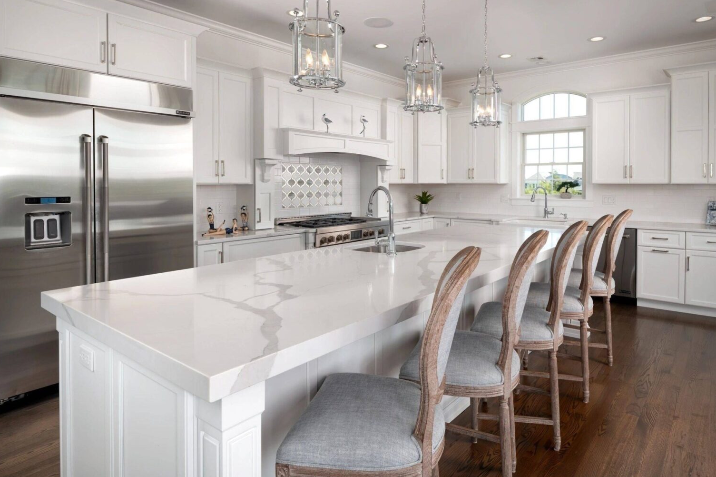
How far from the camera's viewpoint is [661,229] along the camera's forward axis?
5029 mm

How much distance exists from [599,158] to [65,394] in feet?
18.7

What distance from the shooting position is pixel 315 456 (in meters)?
1.30

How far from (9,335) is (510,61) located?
568cm

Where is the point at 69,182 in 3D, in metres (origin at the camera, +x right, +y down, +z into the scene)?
(-1.80, -0.35, 3.03)

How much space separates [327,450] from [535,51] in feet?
17.8

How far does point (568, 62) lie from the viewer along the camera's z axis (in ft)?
19.8

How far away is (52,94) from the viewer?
294 cm

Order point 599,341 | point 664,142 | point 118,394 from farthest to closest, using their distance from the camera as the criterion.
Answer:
point 664,142 → point 599,341 → point 118,394

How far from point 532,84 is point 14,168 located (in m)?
5.83

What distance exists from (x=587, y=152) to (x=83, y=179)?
18.2ft

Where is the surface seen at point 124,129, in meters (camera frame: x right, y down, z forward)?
(-1.57, -0.73, 3.26)

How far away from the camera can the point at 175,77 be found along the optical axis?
3.58 meters

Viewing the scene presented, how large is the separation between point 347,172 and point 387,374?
4247 millimetres

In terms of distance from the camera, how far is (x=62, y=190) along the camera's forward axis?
9.84 feet

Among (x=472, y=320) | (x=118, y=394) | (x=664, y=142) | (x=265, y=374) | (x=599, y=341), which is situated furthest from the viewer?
(x=664, y=142)

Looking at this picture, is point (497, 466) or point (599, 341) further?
point (599, 341)

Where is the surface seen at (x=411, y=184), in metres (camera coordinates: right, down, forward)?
(0.82, -0.81, 7.37)

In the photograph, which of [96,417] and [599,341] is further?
[599,341]

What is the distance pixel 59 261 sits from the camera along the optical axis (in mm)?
3022

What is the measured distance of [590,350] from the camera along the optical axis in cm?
400

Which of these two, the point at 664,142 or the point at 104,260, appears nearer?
the point at 104,260

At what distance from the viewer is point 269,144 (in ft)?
15.2
